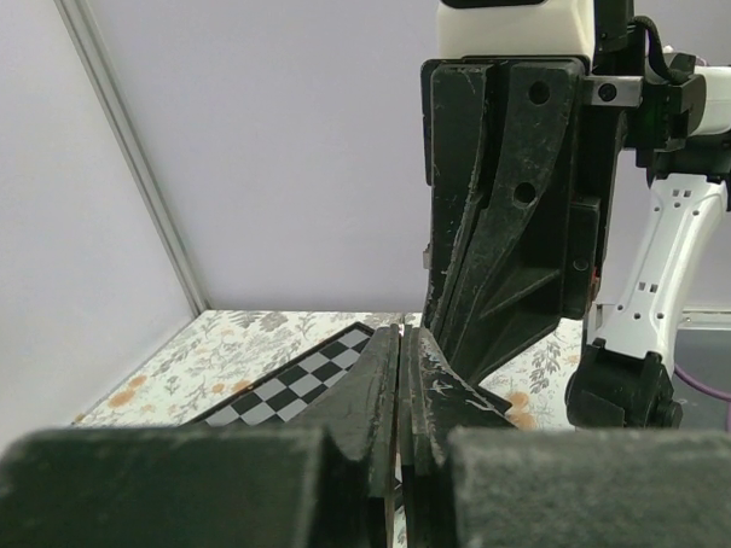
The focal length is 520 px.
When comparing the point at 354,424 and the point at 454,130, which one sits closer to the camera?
the point at 354,424

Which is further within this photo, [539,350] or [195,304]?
[195,304]

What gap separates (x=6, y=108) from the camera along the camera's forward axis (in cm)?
76.1

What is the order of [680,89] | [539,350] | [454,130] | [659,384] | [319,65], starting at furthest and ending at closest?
[319,65]
[539,350]
[659,384]
[680,89]
[454,130]

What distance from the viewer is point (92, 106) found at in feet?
2.87

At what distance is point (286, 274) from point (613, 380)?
25.48 inches

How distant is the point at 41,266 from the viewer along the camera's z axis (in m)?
0.80

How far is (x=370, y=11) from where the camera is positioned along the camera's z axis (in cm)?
67.7

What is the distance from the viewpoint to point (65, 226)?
835 millimetres

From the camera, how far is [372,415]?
82 mm

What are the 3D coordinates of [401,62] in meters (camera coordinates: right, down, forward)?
(0.050, -0.284, 0.693)

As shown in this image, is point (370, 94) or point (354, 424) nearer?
point (354, 424)

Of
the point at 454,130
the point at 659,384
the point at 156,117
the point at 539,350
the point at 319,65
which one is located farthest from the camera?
the point at 156,117

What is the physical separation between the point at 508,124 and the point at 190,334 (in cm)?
89.7

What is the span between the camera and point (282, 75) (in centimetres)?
77.1

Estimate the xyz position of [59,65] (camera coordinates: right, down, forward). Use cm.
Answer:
(-46.1, -31.6, 82.8)

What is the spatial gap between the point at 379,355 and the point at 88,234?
880 mm

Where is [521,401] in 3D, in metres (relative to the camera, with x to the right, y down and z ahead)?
(0.191, 0.156, 0.618)

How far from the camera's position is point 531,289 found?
18.7cm

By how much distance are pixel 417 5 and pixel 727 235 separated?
0.50 metres

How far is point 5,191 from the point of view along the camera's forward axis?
2.494ft

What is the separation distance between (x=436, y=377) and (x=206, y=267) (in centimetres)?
97.6

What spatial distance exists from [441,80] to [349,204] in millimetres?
656
